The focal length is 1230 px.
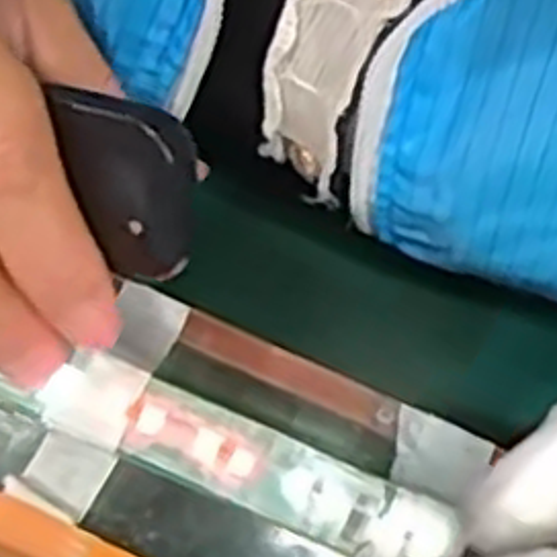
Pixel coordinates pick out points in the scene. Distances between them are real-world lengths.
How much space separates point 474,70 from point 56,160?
3.48 inches

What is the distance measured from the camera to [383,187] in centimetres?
29.5

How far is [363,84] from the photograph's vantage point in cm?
26.2

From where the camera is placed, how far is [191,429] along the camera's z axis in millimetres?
280

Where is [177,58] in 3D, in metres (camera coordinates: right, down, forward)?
(-0.024, -0.052, 0.293)

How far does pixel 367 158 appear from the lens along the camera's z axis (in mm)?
286

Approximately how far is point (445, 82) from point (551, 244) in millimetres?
49

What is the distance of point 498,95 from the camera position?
0.257 metres

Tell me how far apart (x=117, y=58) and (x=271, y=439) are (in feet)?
0.320

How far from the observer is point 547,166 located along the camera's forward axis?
263 mm

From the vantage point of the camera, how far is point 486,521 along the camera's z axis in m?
0.252

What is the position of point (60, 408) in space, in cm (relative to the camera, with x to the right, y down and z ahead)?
(-4.8, 2.8, 27.9)

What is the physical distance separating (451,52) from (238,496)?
0.353 feet

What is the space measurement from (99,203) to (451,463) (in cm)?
11.0

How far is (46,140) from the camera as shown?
24.3 cm

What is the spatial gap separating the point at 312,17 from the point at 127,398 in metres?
0.094

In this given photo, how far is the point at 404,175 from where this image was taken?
0.937ft

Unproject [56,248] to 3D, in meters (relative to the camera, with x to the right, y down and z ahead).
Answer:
(-0.044, -0.006, 0.247)
